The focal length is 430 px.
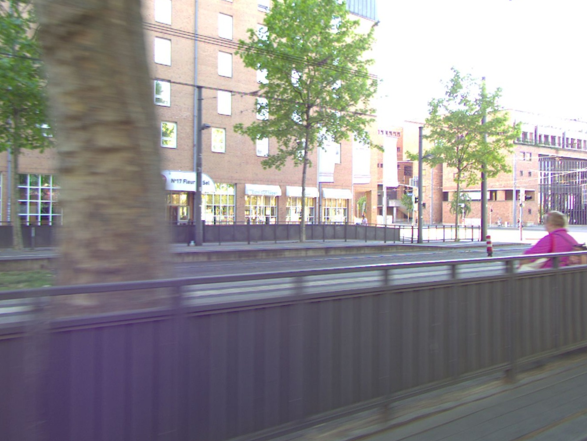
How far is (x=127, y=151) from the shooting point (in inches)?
109

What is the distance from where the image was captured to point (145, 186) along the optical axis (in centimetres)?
288

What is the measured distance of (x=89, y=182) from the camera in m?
2.70

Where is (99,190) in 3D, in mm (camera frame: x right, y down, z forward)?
(-1264, -190, 2702)

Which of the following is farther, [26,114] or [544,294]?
[26,114]

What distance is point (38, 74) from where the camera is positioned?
2.68m

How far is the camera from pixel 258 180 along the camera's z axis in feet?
111

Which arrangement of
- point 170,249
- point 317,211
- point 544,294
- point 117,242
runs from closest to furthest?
point 117,242, point 170,249, point 544,294, point 317,211

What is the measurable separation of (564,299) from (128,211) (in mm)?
3992

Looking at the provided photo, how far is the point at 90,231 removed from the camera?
2.68 metres

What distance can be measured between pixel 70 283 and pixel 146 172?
721cm

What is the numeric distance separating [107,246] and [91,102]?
0.89 metres

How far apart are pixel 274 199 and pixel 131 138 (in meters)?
32.4

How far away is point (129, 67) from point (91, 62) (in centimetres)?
24

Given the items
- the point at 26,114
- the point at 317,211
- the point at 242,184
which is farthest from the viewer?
the point at 317,211

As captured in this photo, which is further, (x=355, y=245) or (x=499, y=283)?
(x=355, y=245)

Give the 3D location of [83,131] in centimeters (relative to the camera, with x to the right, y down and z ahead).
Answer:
(-136, -55, 267)

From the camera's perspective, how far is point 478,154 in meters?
25.7

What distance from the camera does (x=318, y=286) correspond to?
7.33 metres

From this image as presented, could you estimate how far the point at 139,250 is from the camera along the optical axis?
2.81 m

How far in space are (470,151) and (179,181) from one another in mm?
17394

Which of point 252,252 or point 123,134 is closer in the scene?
point 123,134

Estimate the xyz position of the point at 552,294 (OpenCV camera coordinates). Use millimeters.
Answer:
(2349, 649, 4210)
